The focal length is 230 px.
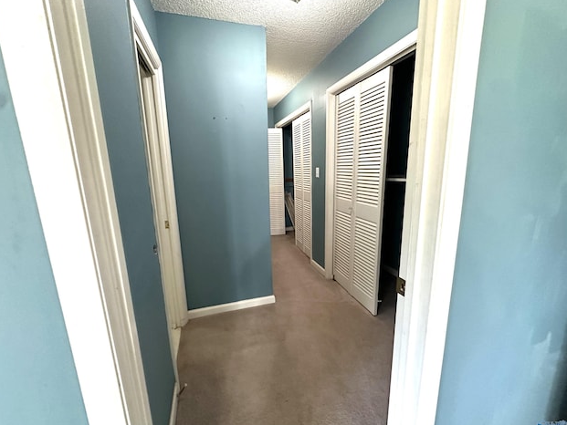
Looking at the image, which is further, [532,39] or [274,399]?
[274,399]

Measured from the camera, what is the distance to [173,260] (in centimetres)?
192

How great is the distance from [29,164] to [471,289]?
3.74 feet

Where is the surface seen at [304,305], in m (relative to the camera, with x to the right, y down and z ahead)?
(0.21, 0.93, 2.30)

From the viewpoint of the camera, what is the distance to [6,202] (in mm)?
424

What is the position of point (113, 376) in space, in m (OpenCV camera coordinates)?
(-0.39, 0.38, 0.53)

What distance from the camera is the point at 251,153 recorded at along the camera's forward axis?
6.75 ft

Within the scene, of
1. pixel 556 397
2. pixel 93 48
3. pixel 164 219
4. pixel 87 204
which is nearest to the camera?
pixel 87 204

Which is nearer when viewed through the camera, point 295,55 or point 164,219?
point 164,219

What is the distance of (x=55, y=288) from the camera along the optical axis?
469 millimetres

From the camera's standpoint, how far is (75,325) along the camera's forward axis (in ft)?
1.59

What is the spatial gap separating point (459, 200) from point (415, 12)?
148 centimetres

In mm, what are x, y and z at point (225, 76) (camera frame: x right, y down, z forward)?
(-475, -1105, 1899)

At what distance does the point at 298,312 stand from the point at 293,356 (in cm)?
53

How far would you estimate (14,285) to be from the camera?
442mm

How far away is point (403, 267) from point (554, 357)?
75 cm

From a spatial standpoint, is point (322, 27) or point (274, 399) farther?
point (322, 27)

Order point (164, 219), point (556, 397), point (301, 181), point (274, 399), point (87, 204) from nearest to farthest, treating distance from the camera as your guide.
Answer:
point (87, 204), point (556, 397), point (274, 399), point (164, 219), point (301, 181)

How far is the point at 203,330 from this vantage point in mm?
1968

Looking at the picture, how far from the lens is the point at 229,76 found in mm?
1909

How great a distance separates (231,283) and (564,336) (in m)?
2.06

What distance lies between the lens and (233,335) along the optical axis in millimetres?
1911

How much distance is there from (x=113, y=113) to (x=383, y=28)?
1.92 meters
